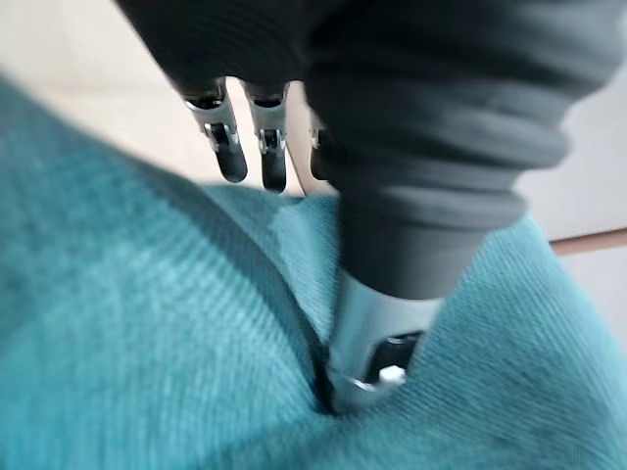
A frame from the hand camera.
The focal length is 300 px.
From the lens, pixel (297, 401) is about 9.2 centimetres away.
The distance between the lens and pixel (450, 79) is 4.8 centimetres.
Measured from the camera, pixel (568, 318) is 8.4 centimetres away.
